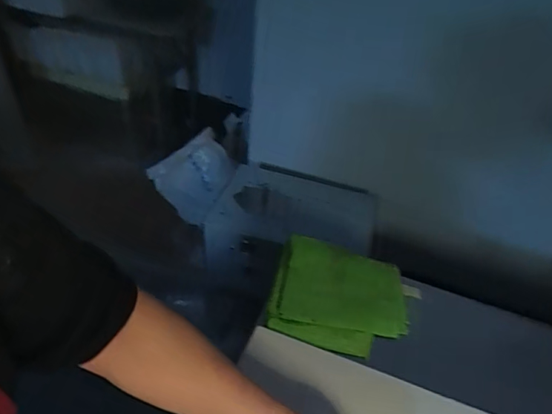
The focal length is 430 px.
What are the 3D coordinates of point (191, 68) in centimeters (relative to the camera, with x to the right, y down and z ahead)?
(-42.6, -69.3, 215.3)

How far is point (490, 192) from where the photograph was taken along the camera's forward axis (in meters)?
1.267

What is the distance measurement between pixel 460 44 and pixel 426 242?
1.089m

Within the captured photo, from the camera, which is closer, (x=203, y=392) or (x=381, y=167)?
(x=203, y=392)

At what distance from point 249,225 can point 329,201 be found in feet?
0.845

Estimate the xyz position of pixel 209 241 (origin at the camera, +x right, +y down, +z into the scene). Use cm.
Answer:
(-20.0, 10.4, 129.3)

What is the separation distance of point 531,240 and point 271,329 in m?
1.094

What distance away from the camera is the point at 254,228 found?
3.884ft

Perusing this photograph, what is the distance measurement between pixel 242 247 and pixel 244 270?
140 mm

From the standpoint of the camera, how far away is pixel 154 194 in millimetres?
1996

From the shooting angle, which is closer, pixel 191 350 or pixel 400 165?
pixel 191 350

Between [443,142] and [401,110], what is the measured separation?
9.33 inches

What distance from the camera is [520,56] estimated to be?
0.647 metres

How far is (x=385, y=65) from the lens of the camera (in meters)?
0.638

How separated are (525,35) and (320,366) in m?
0.530

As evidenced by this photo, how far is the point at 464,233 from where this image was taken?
55.33 inches

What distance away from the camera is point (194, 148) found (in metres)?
1.764

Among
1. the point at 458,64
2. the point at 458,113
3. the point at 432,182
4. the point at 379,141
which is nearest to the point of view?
the point at 458,64

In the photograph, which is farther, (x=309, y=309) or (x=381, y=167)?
(x=381, y=167)

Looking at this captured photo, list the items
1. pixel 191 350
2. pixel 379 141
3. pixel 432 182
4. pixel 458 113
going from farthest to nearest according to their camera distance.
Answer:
pixel 432 182 > pixel 379 141 > pixel 458 113 > pixel 191 350

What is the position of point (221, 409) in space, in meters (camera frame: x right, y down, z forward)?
(-0.049, 0.183, 0.389)

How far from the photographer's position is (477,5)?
15.43 inches

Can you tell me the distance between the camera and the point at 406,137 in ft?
3.425
